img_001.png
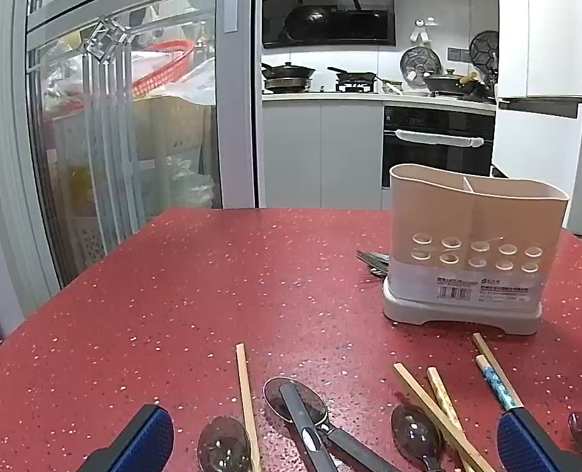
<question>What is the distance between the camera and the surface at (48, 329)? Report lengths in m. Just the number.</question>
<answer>0.348</answer>
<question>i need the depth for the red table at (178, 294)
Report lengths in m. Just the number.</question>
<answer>0.403</answer>
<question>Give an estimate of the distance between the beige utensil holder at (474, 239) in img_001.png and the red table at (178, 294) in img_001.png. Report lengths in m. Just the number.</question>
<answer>0.298</answer>
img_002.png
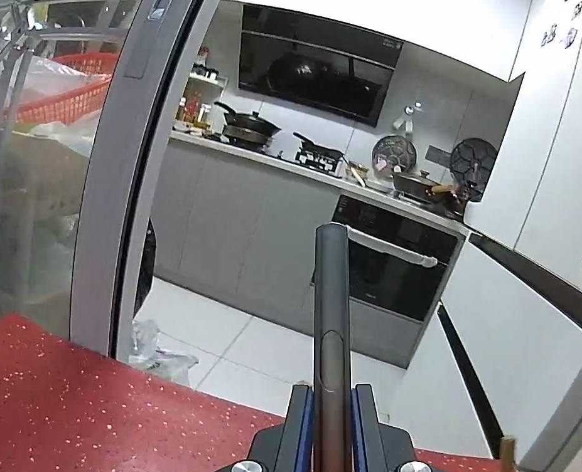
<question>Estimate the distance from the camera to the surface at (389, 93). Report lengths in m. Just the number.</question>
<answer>2.075</answer>
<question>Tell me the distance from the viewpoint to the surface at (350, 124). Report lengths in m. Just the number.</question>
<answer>2.156</answer>
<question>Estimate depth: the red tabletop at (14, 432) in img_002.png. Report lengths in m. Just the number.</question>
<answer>0.263</answer>
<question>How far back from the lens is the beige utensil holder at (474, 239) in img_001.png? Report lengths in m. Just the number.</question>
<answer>0.284</answer>
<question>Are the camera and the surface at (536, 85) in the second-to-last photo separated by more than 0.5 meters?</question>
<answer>Yes</answer>
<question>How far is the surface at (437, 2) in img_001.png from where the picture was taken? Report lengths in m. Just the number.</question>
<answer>1.989</answer>
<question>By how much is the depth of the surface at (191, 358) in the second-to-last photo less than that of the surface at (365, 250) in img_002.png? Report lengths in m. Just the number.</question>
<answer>1.456</answer>
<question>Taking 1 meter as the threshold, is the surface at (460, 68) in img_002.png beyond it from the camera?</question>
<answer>Yes</answer>
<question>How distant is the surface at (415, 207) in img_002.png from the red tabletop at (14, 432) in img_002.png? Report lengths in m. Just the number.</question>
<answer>1.677</answer>
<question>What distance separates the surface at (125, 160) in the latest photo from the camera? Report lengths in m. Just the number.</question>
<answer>0.393</answer>
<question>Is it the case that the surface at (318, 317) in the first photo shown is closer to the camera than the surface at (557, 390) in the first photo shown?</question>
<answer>No</answer>
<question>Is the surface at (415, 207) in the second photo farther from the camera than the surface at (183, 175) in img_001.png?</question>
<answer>Yes</answer>
